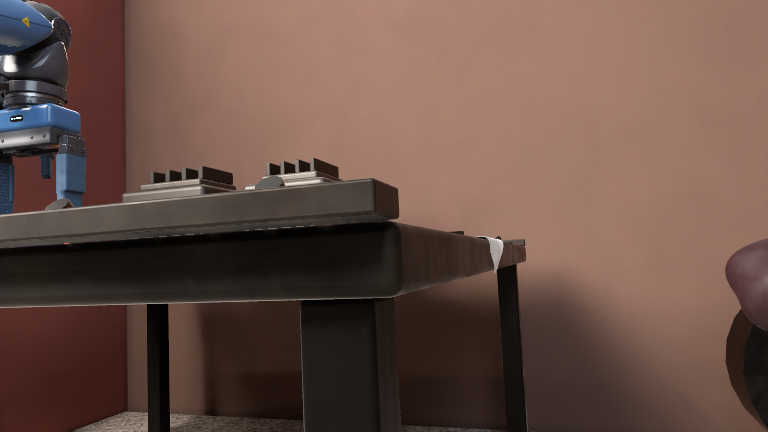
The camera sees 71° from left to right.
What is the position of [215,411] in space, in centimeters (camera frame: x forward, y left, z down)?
(266.8, 84.1, 97.6)

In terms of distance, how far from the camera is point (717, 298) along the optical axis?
2.029m

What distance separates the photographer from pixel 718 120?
2.067m

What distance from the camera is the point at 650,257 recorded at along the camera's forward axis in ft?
6.920

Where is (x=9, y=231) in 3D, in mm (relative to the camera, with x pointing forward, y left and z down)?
(458, 321, 13)

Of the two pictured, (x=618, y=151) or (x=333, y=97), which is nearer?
(x=618, y=151)

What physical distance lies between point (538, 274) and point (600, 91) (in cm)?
79.8

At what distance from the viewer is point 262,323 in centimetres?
261.9

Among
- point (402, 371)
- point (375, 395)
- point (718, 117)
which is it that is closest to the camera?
point (375, 395)

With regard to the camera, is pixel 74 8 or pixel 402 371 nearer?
pixel 402 371

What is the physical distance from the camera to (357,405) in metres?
0.441

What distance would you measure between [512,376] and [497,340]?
354mm

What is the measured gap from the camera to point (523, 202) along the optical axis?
2273 mm

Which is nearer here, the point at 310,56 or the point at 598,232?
the point at 598,232

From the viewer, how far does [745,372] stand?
1.773 metres

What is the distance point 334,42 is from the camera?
8.525 ft

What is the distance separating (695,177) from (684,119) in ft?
0.765

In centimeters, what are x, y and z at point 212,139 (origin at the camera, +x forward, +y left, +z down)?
(277.9, 89.1, -39.8)

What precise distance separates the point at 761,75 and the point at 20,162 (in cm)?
307.1

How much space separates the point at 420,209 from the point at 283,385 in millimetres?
1072

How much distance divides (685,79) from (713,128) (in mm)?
222

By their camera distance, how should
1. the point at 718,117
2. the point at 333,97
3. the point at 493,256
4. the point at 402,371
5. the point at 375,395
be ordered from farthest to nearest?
the point at 333,97 > the point at 402,371 > the point at 718,117 > the point at 493,256 > the point at 375,395

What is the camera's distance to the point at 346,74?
2567 millimetres
